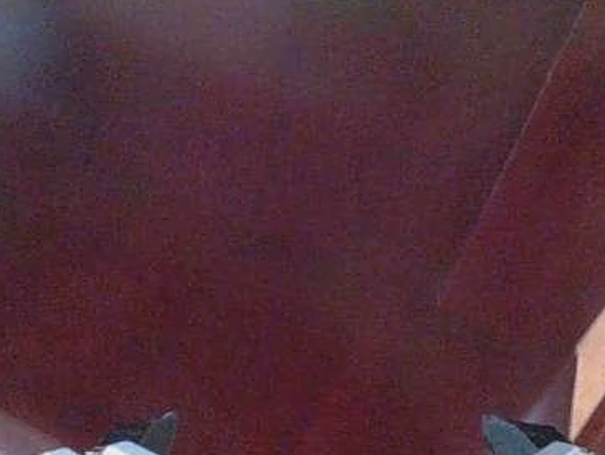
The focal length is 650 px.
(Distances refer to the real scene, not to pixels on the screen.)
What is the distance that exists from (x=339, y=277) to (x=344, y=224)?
0.230ft

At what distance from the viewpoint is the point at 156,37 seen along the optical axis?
831 millimetres

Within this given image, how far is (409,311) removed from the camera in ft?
2.724

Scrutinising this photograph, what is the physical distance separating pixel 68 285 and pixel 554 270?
57.7 centimetres

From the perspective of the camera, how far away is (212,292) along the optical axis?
790 millimetres

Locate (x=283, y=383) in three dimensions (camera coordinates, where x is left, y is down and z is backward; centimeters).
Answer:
(2.1, 17.2, -70.3)

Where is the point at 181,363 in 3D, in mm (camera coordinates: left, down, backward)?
(132, 148, -697)

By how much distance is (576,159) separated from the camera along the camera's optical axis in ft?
2.314

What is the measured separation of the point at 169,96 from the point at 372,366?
0.434 m

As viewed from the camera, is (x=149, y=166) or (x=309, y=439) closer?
(x=309, y=439)

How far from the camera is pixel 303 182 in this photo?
0.838m

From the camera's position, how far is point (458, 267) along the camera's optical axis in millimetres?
815

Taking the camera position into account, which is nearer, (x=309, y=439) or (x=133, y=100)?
(x=309, y=439)

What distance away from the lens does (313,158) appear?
0.820 m

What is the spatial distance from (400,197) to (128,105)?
0.388m

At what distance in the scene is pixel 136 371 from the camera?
67.7 centimetres

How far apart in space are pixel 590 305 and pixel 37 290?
0.657 m

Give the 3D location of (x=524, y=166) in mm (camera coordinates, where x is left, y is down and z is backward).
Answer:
(-248, -67, -729)

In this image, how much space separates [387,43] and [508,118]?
155 mm

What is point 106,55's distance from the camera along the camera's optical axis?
0.869 m
